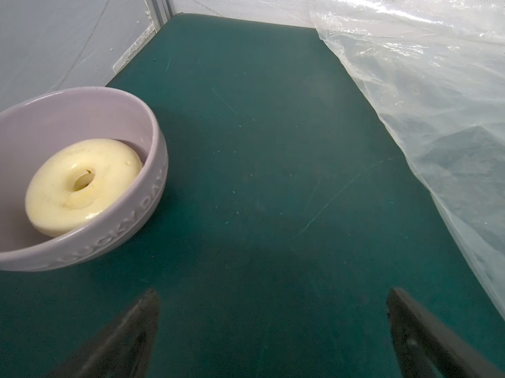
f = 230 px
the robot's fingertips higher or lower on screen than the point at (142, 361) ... Higher.
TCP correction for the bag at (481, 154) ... Right: 7.6 inches / up: 0.3 inches.
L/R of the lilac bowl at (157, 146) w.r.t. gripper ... Left.
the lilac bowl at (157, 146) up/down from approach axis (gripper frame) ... Up: 1.5 inches.
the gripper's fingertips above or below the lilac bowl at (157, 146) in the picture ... Below.
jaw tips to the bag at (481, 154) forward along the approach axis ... 5.4 inches.
